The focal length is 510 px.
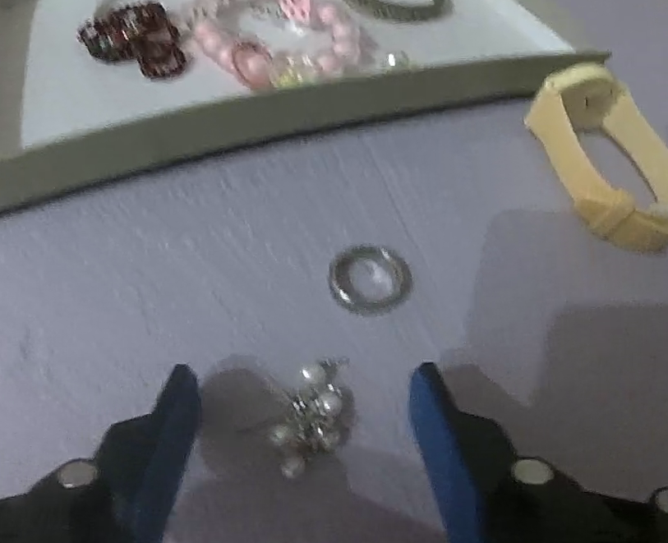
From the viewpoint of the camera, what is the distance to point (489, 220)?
0.17 meters

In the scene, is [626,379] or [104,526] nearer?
[104,526]

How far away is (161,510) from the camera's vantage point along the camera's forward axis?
3.10 inches

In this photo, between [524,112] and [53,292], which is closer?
[53,292]

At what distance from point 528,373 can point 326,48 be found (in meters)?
0.17

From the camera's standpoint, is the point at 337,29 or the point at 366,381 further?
the point at 337,29

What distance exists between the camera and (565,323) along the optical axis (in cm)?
15.1

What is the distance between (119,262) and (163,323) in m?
0.03

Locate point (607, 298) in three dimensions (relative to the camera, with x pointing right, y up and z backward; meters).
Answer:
(0.096, -0.010, -0.158)

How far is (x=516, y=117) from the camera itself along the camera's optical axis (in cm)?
20.5

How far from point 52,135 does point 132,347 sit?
0.326ft

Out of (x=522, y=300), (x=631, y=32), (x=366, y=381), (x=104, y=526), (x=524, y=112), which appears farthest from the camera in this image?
(x=631, y=32)

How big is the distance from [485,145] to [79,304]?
0.520ft

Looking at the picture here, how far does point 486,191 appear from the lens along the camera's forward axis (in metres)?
0.18

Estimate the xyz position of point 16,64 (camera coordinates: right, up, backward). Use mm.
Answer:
(-152, 99, -192)

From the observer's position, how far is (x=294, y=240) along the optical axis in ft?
0.51

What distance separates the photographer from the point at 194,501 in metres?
0.11

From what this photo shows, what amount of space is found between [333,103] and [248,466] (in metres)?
0.12

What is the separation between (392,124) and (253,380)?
11.5cm

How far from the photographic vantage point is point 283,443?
12.0 cm

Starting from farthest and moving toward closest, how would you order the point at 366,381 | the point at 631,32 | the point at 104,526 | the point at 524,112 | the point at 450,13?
the point at 631,32 → the point at 450,13 → the point at 524,112 → the point at 366,381 → the point at 104,526

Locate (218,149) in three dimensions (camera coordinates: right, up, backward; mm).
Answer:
(-41, 43, -173)

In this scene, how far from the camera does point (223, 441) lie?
0.12m
